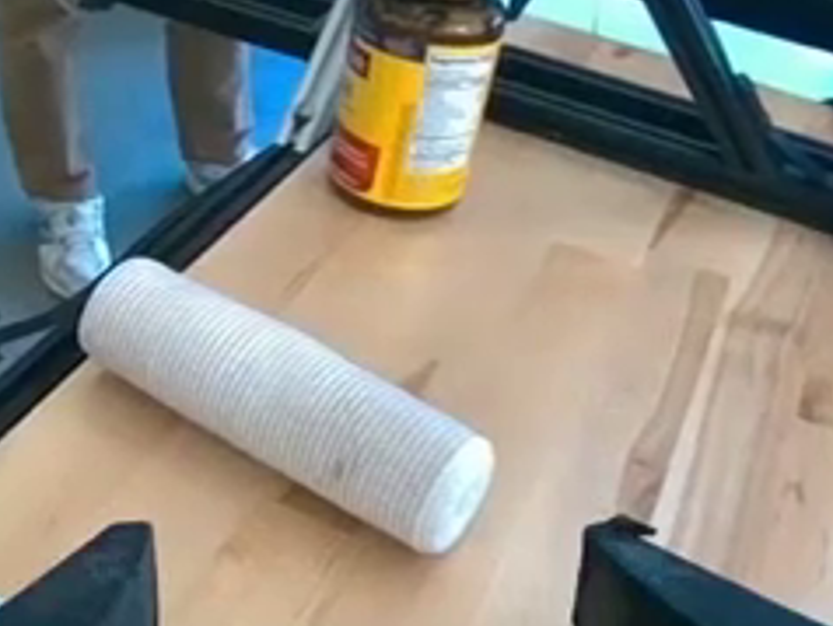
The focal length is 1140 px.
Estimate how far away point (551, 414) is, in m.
0.47
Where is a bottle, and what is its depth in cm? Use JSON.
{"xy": [432, 15], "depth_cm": 52.1}
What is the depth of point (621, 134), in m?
0.65
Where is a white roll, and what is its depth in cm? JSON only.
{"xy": [306, 410], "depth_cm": 39.8}
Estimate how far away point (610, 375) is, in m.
0.50
